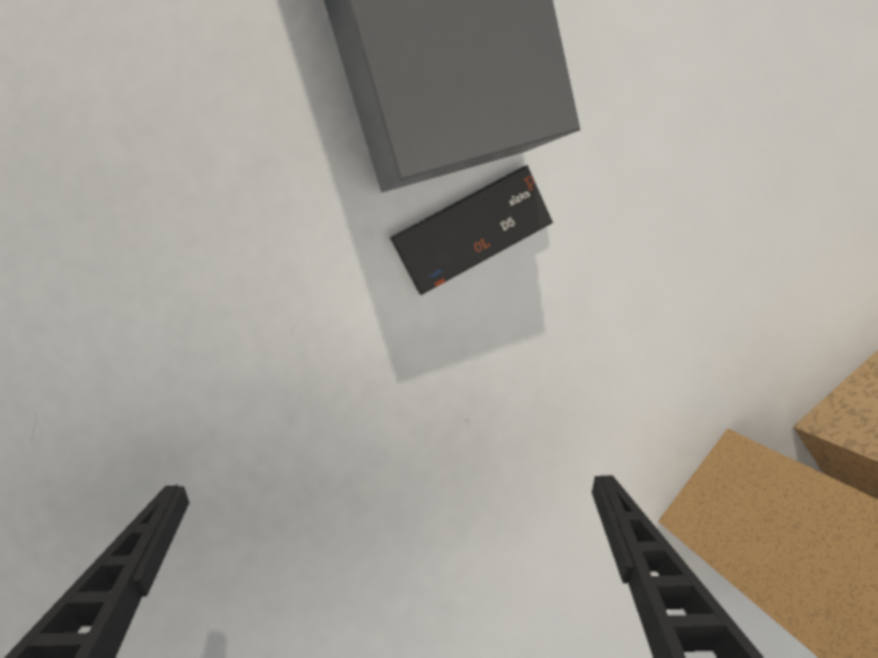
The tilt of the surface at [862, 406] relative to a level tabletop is 90 degrees.
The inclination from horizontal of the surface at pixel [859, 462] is 90 degrees.
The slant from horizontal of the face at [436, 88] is 0 degrees.
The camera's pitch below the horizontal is 75 degrees.
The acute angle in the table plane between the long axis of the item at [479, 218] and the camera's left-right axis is 27 degrees.
